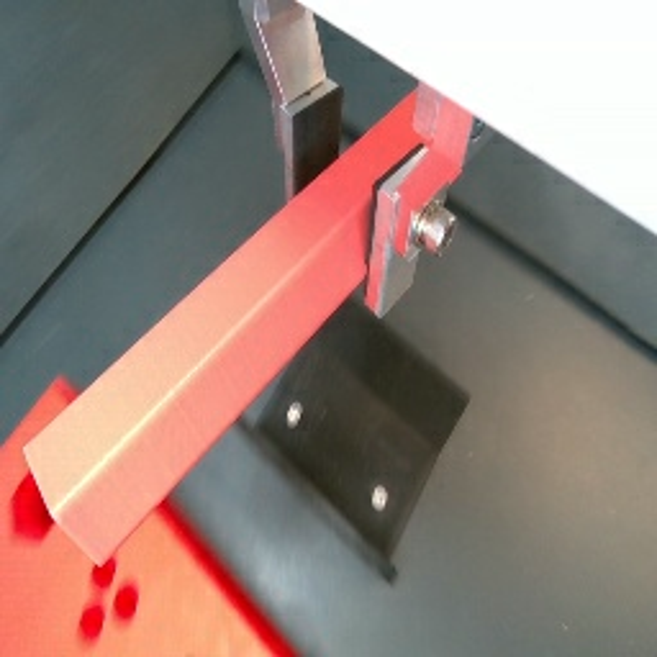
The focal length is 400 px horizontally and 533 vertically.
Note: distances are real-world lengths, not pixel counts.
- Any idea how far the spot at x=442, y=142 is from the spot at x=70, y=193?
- 13.5in
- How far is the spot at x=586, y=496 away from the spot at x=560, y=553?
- 1.4in
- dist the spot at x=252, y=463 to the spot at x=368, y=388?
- 3.8in
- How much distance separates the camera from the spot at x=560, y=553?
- 10.7in
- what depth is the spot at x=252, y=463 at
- 11.8in
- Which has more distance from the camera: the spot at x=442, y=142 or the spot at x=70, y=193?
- the spot at x=70, y=193
